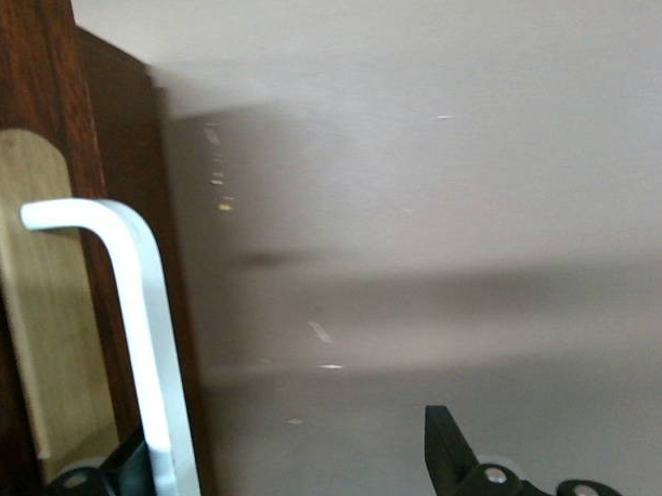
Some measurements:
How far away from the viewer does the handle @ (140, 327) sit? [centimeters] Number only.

11.7

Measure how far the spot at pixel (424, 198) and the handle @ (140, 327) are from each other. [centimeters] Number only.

17.6

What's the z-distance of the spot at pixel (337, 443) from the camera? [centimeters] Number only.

27.4

